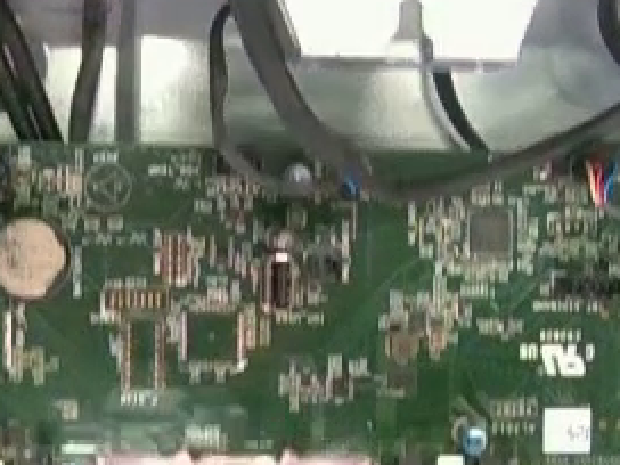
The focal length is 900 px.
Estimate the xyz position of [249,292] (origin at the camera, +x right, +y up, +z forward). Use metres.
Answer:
(-0.017, -0.016, 0.245)

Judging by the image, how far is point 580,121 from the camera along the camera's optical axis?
0.272 m

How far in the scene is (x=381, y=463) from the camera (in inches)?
9.87

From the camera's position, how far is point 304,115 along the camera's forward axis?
0.184m

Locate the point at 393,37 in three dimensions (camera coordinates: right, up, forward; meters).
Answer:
(0.014, 0.035, 0.165)

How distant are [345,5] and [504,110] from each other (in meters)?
0.116

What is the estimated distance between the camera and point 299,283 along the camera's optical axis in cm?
24.4

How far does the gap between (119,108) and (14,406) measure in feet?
0.290

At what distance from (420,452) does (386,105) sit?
97mm

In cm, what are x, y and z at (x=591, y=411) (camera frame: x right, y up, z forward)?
(7.7, -4.9, 25.9)

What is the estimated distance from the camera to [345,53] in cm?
16.3

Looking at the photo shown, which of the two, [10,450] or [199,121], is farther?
[199,121]

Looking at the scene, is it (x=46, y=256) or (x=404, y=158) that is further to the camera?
(x=404, y=158)

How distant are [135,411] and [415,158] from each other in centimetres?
10.3

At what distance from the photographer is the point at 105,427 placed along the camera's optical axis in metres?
0.239

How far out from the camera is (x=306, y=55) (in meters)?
0.163

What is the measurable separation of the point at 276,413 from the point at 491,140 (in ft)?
0.325

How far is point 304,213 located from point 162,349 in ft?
0.174

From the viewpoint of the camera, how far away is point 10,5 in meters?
0.249

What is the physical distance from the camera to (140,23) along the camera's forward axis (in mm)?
254
